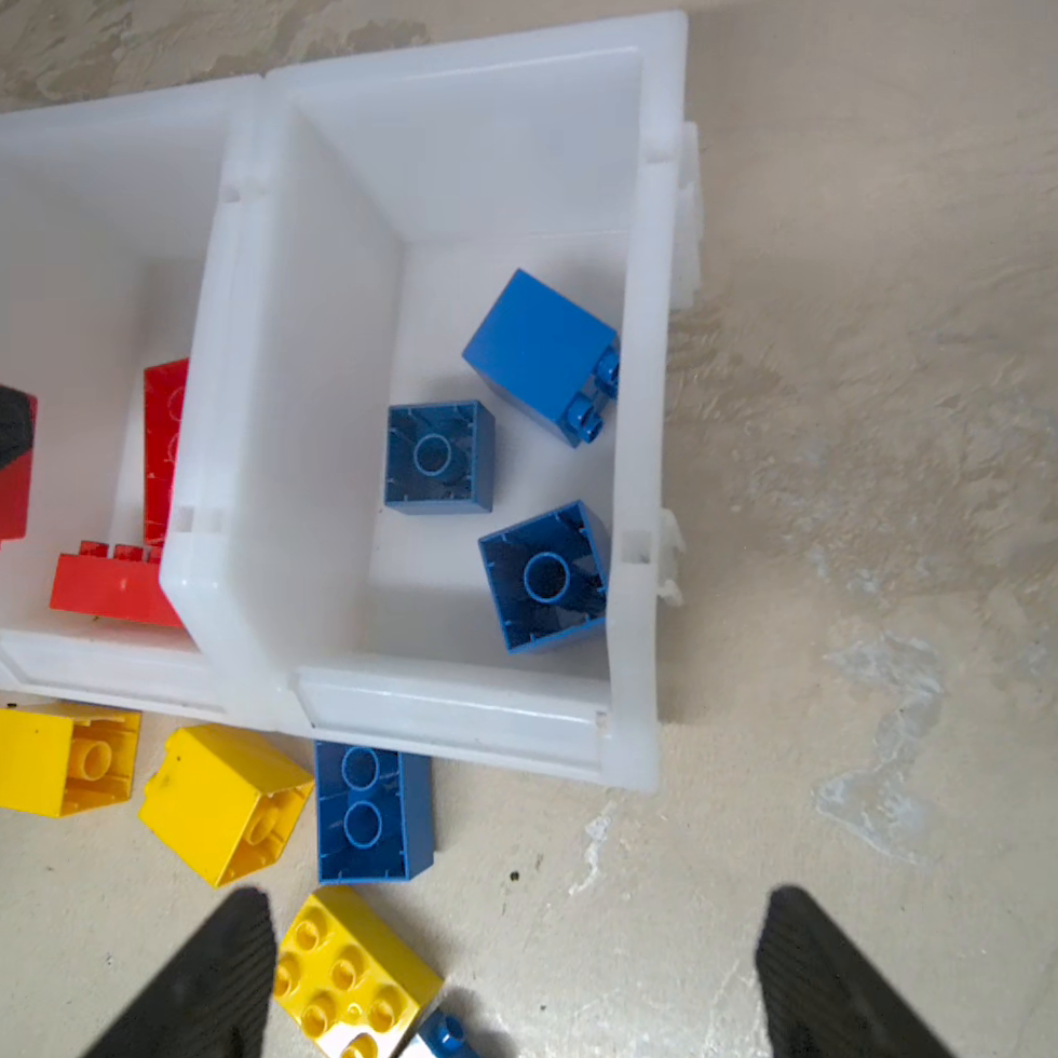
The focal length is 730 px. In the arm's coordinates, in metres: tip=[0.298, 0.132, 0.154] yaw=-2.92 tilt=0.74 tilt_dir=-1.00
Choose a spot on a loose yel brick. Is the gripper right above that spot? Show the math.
Loose yel brick: pixel (357, 979)
Where the gripper would land: (654, 805)
Error right in the image ≈ -0.089 m
Error up in the image ≈ -0.050 m
Image right, in the arm's axes = (cos(yaw), sin(yaw)) = (cos(-2.92), sin(-2.92)) = (-0.976, -0.220)
Image up, in the arm's axes = (-sin(yaw), cos(yaw)) = (0.220, -0.976)
Move = error right × image right + error up × image up = -0.089 × (-0.976, -0.220) + (-0.050) × (0.220, -0.976) = (0.076, 0.068) m
New position = tip + move = (0.298, 0.132) + (0.076, 0.068) = (0.374, 0.200) m
Length of the move = √(0.076² + 0.068²) = 0.102 m
Lined up (within 0.02 m)? 0.102 ≥ 0.02, so no
